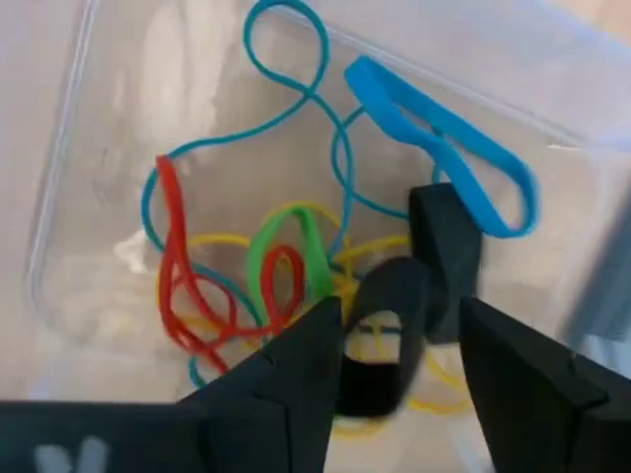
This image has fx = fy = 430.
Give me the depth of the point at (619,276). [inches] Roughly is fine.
6 in
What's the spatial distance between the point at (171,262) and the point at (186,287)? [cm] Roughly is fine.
1 cm
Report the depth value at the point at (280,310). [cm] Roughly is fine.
13 cm
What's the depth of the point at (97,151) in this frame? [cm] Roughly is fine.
13 cm
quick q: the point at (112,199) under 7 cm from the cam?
no
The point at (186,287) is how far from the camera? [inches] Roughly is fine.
5 in
